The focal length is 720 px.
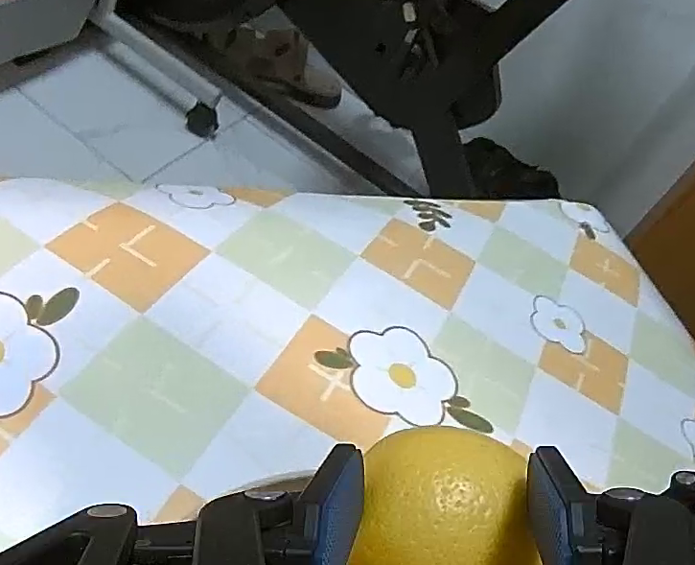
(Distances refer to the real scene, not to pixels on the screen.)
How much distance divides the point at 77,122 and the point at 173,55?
220 mm

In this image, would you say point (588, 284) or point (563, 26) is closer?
point (588, 284)

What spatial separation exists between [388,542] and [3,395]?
15.9cm

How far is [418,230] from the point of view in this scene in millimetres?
404

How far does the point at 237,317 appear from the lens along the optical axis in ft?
1.005

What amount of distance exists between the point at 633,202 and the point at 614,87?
0.228 meters

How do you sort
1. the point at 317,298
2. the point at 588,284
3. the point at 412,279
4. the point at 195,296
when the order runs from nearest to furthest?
the point at 195,296 → the point at 317,298 → the point at 412,279 → the point at 588,284

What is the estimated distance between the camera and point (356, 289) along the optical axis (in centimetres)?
34.7

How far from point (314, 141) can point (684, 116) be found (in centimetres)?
68.2

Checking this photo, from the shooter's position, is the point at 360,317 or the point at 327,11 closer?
the point at 360,317

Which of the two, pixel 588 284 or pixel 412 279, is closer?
pixel 412 279

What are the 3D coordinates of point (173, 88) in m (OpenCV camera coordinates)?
(-0.318, -0.346, 1.237)

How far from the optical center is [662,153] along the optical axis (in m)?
1.236

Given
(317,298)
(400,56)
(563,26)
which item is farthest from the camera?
(563,26)

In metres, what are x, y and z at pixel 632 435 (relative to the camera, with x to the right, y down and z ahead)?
(0.150, 0.082, 0.354)

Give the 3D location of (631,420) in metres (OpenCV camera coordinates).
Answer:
(0.152, 0.075, 0.361)

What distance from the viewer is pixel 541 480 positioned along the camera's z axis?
0.131 meters

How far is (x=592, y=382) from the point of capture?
0.371 m

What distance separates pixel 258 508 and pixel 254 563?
2.1cm

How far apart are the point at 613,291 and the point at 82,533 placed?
415 millimetres

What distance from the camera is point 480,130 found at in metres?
1.389

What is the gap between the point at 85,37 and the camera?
1.213 m

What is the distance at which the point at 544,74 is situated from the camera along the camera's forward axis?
4.165 feet
